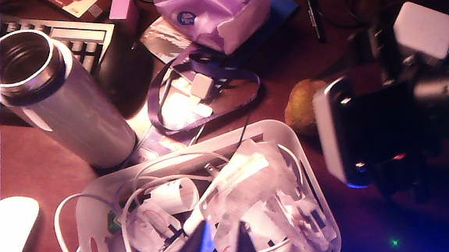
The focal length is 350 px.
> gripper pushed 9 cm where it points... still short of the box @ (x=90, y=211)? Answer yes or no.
yes
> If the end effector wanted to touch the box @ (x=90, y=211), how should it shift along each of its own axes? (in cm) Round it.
left by 15, then down by 20, then forward by 18
